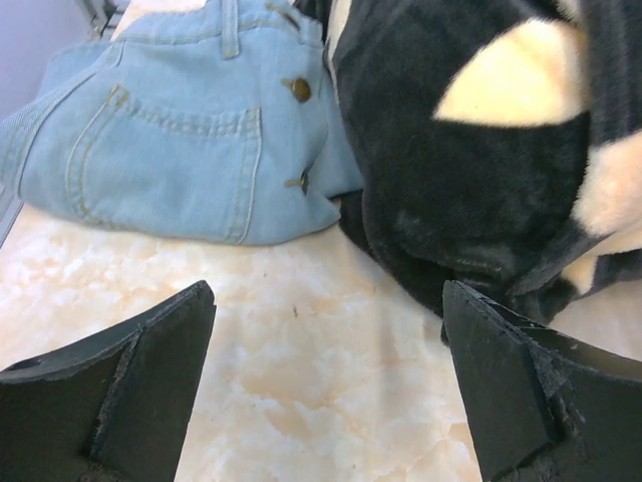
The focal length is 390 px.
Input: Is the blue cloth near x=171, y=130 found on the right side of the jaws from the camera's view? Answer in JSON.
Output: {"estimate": false}
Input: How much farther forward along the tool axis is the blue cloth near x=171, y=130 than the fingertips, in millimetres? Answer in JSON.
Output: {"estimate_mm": 165}
